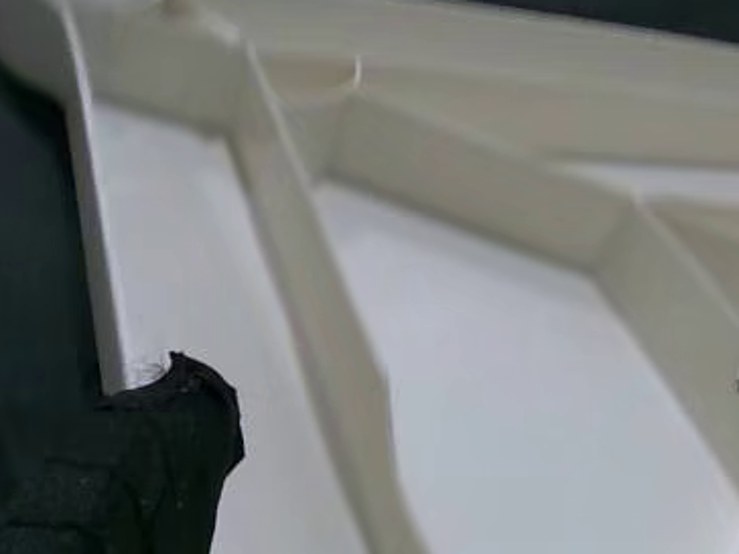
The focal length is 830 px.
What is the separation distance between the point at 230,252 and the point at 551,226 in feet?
0.358

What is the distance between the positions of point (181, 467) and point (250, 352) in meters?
0.120

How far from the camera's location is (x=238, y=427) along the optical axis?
0.106 meters

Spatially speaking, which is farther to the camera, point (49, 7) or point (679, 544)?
point (49, 7)

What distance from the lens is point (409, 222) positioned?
26.4 cm

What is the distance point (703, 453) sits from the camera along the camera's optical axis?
0.223 metres

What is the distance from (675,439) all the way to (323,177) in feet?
0.443

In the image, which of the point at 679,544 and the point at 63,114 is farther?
the point at 63,114

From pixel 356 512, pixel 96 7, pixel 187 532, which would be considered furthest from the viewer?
pixel 96 7

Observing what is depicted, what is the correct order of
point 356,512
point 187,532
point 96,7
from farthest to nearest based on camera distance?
point 96,7
point 356,512
point 187,532

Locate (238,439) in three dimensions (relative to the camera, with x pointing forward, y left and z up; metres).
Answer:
(0.106, 0.016, -0.021)

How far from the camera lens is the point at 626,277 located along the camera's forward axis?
0.266m

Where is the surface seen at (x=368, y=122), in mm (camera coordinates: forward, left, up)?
(271, 0, 50)

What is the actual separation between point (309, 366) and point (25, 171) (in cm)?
11.7

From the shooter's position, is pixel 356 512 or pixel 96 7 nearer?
pixel 356 512

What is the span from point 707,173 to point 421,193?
0.485 feet

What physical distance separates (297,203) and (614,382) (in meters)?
0.104

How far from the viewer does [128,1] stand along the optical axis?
0.264 meters

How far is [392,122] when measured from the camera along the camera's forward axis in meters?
0.269

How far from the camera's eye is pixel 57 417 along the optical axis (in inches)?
7.73

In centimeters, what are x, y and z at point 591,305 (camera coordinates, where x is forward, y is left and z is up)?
(26.0, -7.1, -0.9)

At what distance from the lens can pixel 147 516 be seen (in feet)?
0.242

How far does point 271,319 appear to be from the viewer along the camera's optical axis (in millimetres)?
213
